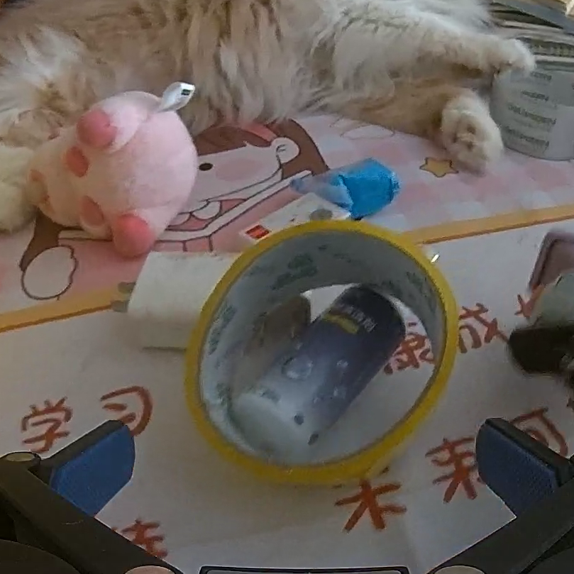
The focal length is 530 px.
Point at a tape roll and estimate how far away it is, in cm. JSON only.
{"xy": [310, 256], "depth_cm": 18.7}
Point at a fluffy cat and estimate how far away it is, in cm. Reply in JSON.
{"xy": [326, 25], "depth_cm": 35.1}
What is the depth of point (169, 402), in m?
0.206
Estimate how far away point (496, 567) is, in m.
0.061
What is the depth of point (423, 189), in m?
0.313
